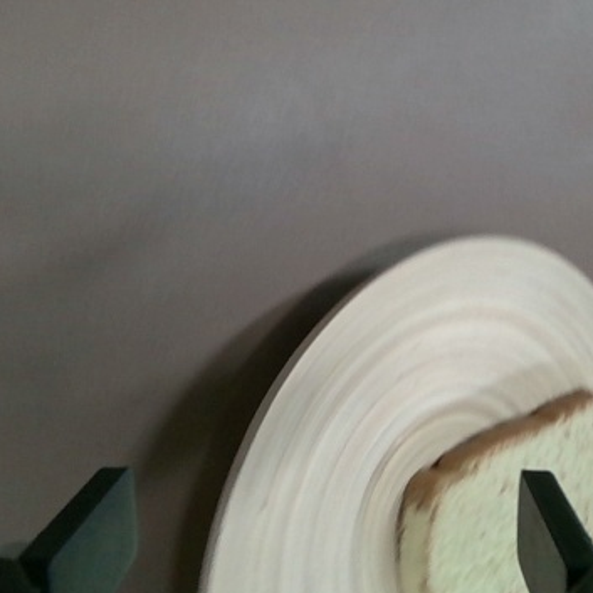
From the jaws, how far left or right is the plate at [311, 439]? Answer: Left: 0.013 metres.
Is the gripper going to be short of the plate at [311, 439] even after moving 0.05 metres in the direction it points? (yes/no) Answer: Yes.
